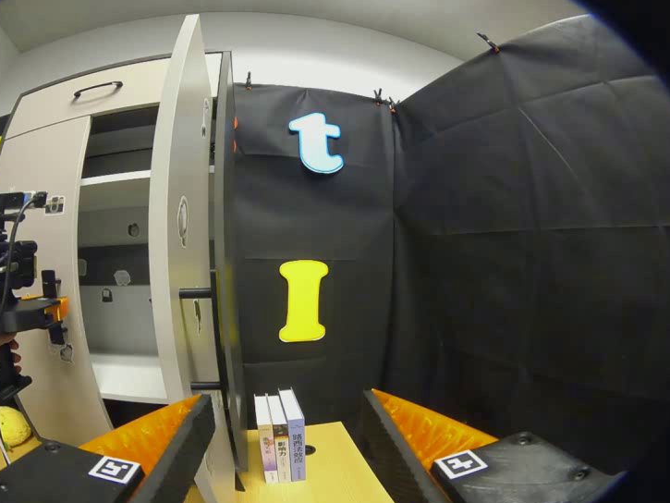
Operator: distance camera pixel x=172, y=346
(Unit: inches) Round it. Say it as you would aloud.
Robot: Two inches
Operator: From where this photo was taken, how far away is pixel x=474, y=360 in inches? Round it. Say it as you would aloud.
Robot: Eight inches
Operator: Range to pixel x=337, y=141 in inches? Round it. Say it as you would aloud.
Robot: Twelve inches
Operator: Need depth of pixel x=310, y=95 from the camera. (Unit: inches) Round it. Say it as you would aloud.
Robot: Twelve inches
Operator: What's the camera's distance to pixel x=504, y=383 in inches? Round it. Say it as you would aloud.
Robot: Seven inches
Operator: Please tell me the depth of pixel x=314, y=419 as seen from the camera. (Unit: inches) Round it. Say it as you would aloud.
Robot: Twelve inches
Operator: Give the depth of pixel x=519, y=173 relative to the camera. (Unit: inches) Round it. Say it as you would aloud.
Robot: Seven inches
